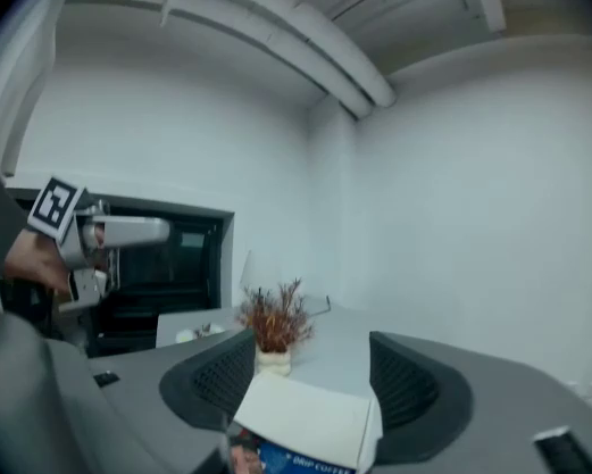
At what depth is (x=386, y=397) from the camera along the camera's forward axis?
0.058 m

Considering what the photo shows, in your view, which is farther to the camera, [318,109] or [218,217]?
[318,109]

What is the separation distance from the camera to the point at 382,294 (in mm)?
1027

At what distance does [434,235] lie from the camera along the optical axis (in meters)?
0.802

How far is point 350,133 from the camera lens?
1.222 metres

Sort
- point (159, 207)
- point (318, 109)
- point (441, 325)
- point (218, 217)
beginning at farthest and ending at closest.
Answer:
point (318, 109)
point (218, 217)
point (159, 207)
point (441, 325)

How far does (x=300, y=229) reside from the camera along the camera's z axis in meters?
1.338

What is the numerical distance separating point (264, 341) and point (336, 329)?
46.6cm

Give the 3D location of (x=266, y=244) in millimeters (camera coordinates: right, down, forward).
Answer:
(-199, 52, 1146)

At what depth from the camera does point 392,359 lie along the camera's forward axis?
6.0 cm

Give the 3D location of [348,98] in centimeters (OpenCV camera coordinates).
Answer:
(37.7, -106.8, 108.5)

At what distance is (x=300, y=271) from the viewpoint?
130.4cm

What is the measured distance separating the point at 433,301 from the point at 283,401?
0.976 m

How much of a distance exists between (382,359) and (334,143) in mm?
1409

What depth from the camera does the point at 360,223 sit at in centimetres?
119.9

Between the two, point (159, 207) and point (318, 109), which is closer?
point (159, 207)

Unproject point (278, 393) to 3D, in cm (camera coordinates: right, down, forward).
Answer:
(-3.8, 29.9, 25.4)

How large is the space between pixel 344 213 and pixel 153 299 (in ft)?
5.112

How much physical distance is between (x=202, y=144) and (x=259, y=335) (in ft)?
3.563

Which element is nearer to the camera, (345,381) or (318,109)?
(345,381)

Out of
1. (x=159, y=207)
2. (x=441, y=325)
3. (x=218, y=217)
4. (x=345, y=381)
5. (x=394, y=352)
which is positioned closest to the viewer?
(x=394, y=352)

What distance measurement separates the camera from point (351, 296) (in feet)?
3.636

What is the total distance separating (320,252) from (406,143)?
0.976m
